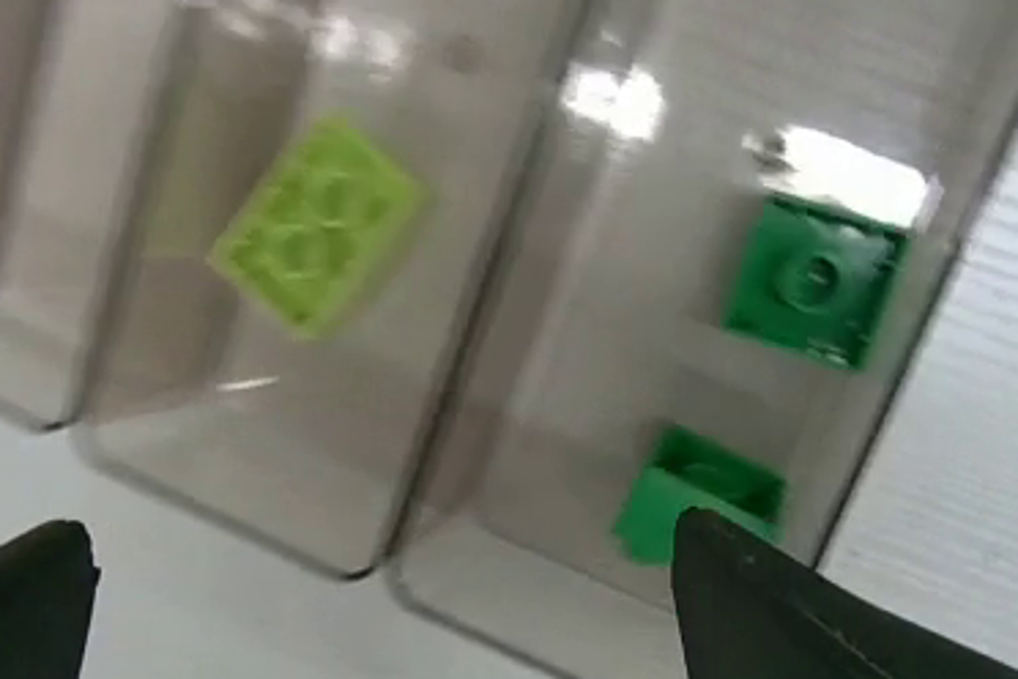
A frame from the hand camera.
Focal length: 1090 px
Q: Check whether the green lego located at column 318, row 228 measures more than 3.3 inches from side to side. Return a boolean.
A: false
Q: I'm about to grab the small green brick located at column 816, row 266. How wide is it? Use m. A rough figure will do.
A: 0.03
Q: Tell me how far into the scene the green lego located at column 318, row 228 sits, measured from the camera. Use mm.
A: 260
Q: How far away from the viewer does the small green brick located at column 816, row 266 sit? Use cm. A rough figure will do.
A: 23
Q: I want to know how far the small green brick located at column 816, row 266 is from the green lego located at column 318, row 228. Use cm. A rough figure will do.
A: 11
